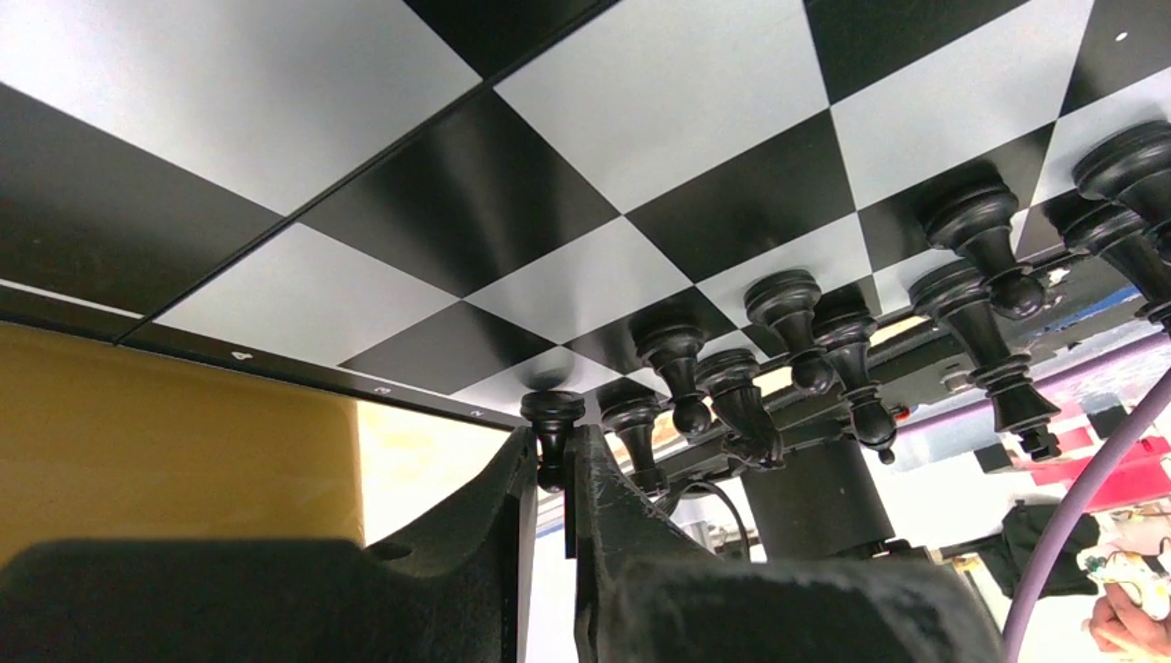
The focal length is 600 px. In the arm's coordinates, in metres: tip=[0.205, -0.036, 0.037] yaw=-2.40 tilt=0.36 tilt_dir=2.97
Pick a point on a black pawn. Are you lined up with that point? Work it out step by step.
Black pawn: at (782, 297)
Going straight down, the gripper lands at: (554, 395)
Offset right in the image ~ 0.048 m
Offset up in the image ~ 0.040 m
Image right, in the arm's axes = (cos(yaw), sin(yaw)) = (cos(-2.40), sin(-2.40)) = (-0.737, -0.675)
Image up, in the arm's axes = (-sin(yaw), cos(yaw)) = (0.675, -0.737)
Move = offset right * image right + offset up * image up = 0.048 * (-0.737, -0.675) + 0.040 * (0.675, -0.737) = (-0.008, -0.062) m
New position = tip + move = (0.205, -0.036) + (-0.008, -0.062) = (0.197, -0.098) m
Length of the move = sqrt((-0.008)**2 + (-0.062)**2) = 0.063 m
Lined up (within 0.02 m)? 0.063 >= 0.02, so no
